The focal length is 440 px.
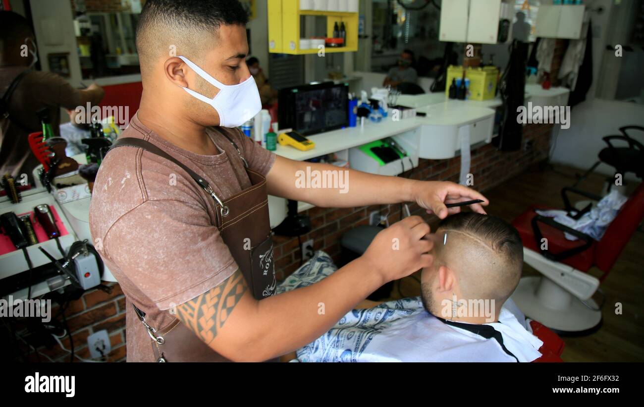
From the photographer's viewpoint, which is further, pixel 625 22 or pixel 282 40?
pixel 625 22

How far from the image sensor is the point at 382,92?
10.0 feet

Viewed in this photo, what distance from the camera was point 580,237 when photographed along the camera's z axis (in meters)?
2.30

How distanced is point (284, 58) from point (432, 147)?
3511 millimetres

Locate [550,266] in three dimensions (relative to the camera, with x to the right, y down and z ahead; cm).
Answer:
(134, 37, 257)

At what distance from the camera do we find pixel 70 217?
5.48 ft

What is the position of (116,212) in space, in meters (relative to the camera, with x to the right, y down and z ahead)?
(-0.38, 0.02, 0.80)

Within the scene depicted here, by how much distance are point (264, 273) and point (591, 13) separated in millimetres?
5425

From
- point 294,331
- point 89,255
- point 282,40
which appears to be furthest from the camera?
point 282,40

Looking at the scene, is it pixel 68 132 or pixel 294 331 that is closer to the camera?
pixel 294 331

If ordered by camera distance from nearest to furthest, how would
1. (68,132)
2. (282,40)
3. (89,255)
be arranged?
(89,255), (68,132), (282,40)

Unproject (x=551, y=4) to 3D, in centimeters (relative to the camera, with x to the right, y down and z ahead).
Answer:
(246, -214, 470)

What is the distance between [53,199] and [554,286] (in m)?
2.80

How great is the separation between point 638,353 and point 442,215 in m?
2.03

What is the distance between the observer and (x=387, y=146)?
285cm

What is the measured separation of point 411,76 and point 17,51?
4188 millimetres

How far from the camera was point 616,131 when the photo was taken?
16.7 feet

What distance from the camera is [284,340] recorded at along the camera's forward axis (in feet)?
2.86

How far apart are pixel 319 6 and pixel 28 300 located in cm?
214

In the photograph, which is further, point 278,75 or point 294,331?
point 278,75

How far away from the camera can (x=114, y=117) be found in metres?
2.20

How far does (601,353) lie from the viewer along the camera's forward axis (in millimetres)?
2422

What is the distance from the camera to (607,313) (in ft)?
9.09
